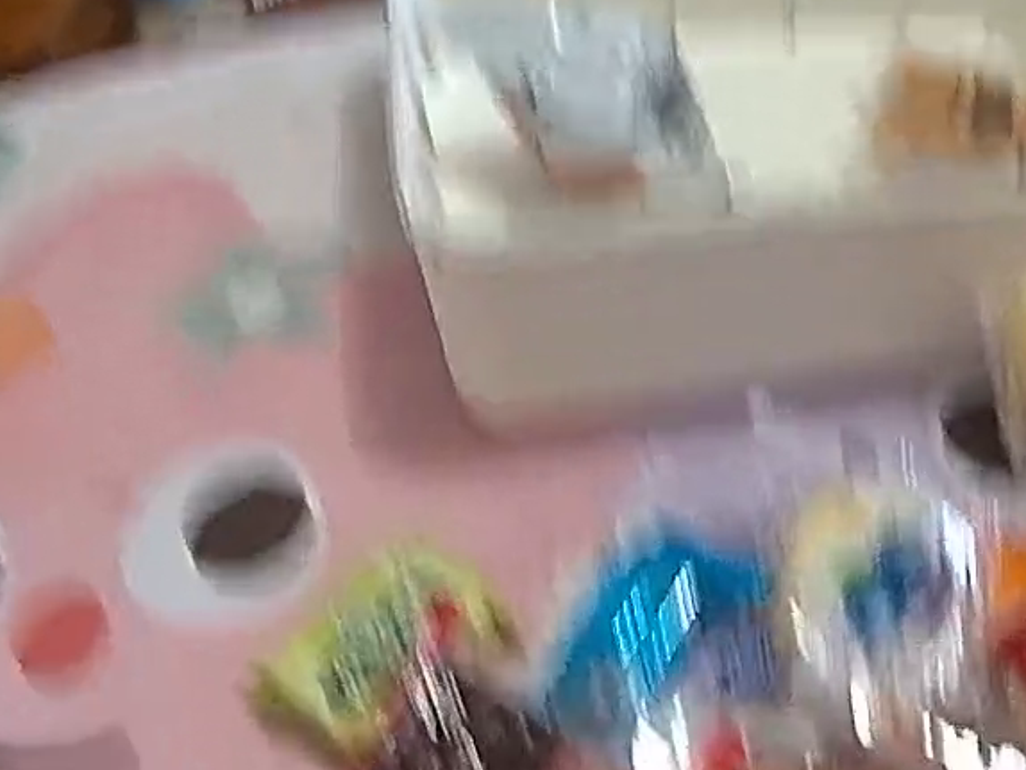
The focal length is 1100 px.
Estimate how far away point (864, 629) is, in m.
0.259
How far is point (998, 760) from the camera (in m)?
0.252
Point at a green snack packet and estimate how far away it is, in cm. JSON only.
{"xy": [336, 677], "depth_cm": 27.3}
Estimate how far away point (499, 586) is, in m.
0.304
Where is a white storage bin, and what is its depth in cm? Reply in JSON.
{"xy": [833, 265], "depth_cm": 31.2}
